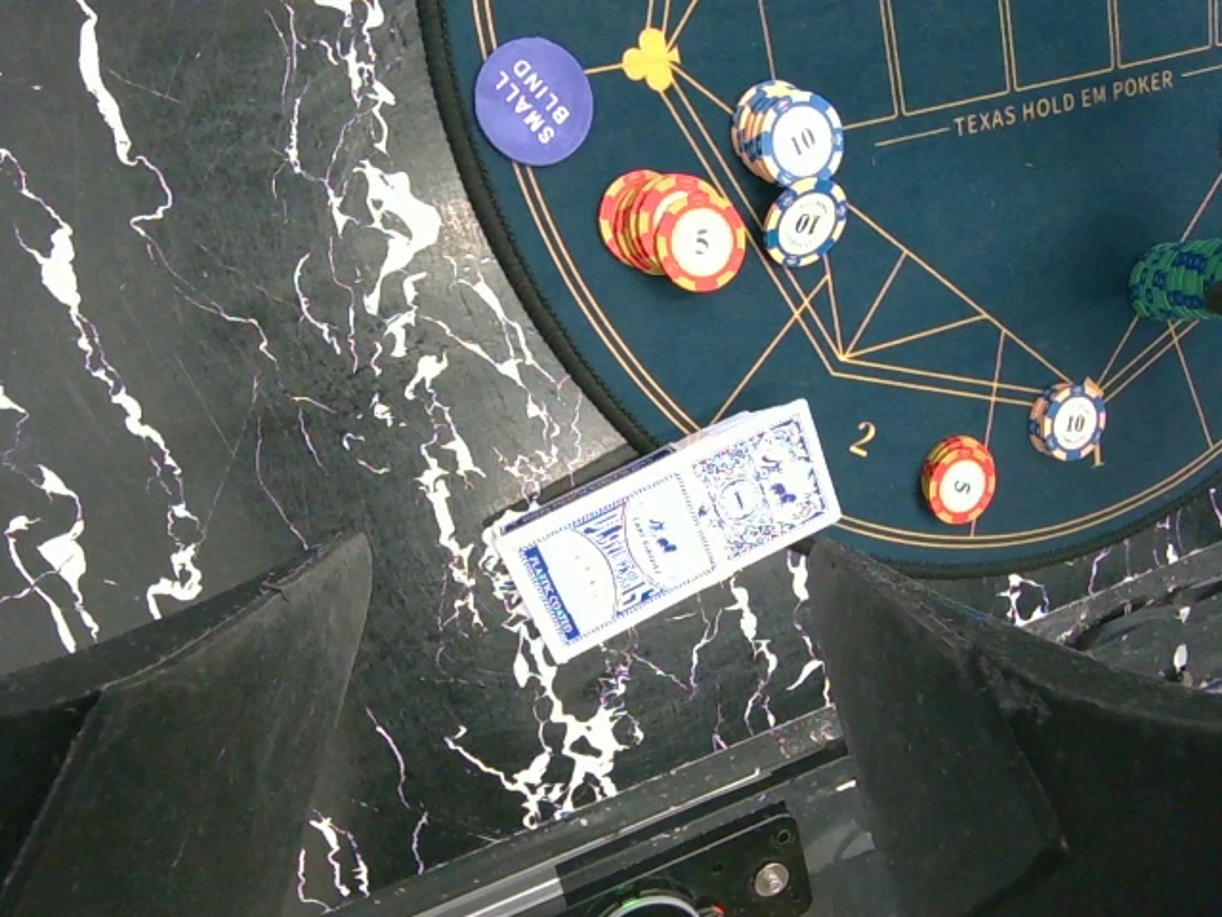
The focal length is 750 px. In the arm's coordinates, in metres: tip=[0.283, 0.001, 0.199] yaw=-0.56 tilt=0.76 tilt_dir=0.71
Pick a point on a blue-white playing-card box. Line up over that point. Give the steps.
Blue-white playing-card box: pixel (669, 526)
Going straight down, the gripper lands at: (477, 440)
Gap right in the image ≈ 0.081 m
Gap up in the image ≈ -0.037 m
Image right, in the arm's axes = (cos(yaw), sin(yaw)) = (cos(-0.56), sin(-0.56)) = (0.847, -0.531)
Image up, in the arm's axes = (-sin(yaw), cos(yaw)) = (0.531, 0.847)
Move = gap right × image right + gap up × image up = 0.081 × (0.847, -0.531) + (-0.037) × (0.531, 0.847) = (0.049, -0.074) m
Target = tip + move = (0.283, 0.001) + (0.049, -0.074) = (0.332, -0.073) m
Distance to move = √(0.049² + (-0.074)²) = 0.089 m
Lined up to begin with (within 0.02 m)? 0.089 ≥ 0.02, so no
